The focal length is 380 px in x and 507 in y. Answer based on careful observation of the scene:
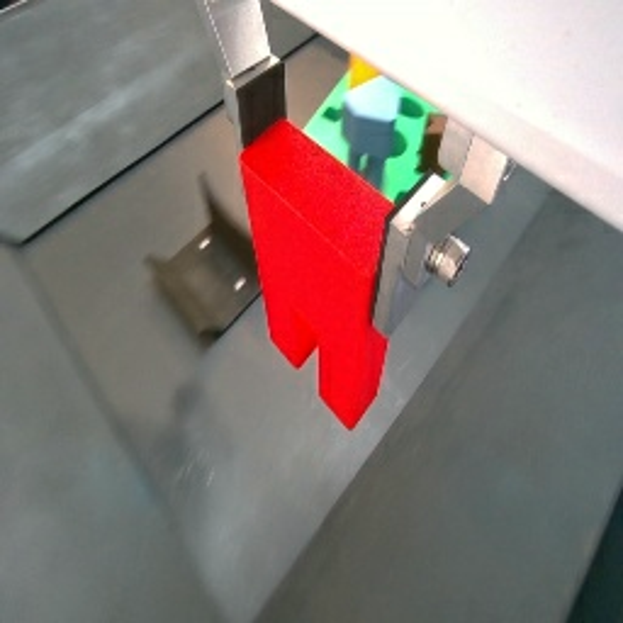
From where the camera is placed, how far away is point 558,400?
307mm

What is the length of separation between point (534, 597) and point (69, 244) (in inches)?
23.91

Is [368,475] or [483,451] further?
[368,475]

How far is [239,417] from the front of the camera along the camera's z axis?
43.2cm

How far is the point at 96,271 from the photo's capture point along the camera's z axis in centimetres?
52.2

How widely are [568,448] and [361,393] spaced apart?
18.9cm

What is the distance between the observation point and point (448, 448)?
0.342 metres

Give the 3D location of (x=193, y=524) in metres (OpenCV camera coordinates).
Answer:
(-0.113, 0.163, 0.384)

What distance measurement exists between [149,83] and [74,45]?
0.108 metres

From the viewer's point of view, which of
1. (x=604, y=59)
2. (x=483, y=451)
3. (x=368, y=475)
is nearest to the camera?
(x=604, y=59)

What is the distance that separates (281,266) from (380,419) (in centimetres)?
29.8

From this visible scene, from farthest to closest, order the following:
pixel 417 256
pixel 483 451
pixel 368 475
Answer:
pixel 368 475 → pixel 483 451 → pixel 417 256

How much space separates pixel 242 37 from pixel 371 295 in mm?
83

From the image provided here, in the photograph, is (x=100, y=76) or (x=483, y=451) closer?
(x=483, y=451)

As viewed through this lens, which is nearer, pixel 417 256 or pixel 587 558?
pixel 417 256

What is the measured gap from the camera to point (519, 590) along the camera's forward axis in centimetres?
23.0

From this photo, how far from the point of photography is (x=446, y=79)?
0.223 feet

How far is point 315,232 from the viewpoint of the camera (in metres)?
0.133

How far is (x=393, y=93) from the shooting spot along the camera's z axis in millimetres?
432

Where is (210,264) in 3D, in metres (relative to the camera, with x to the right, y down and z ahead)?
(-0.127, -0.048, 0.515)

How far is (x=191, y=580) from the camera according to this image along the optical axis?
1.140 ft

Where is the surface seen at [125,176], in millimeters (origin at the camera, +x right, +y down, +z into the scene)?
(-286, -162, 602)

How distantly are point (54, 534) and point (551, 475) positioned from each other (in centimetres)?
38.8
